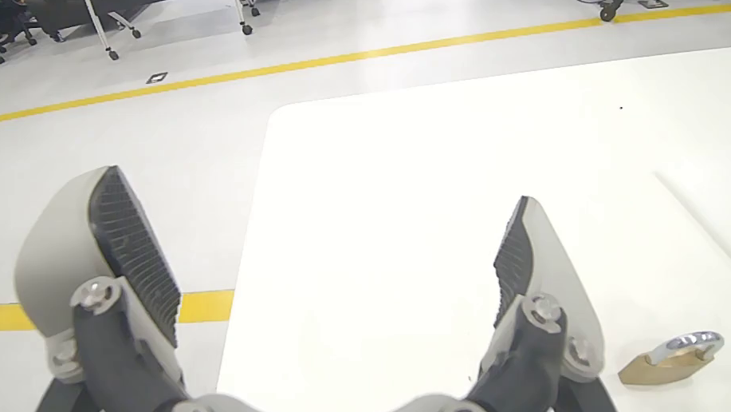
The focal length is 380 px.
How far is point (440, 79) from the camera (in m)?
1.841
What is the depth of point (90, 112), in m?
2.269
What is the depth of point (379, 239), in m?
0.349
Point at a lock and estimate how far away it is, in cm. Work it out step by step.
Pixel: (667, 361)
Edge pixels: (622, 383), (723, 339)
Size in the image = √((723 − 622)² + (383 − 339)²) = 110 px
Real size ≈ 6.6 cm
Depth = focal length × real size / size in the image = 380 × 6.6 / 110 = 22.8 cm
